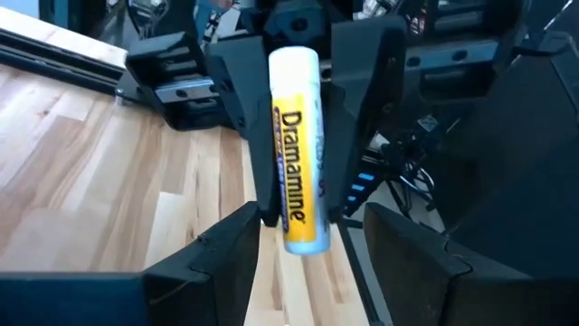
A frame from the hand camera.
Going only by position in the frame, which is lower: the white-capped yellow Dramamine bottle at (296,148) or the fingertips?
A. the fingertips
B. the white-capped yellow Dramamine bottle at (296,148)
A. the fingertips
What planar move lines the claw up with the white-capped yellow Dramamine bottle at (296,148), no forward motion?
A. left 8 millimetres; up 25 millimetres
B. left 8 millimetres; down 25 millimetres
A. left 8 millimetres; up 25 millimetres
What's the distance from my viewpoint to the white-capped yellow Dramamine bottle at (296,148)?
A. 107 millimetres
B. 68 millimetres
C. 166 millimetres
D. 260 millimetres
A. 107 millimetres
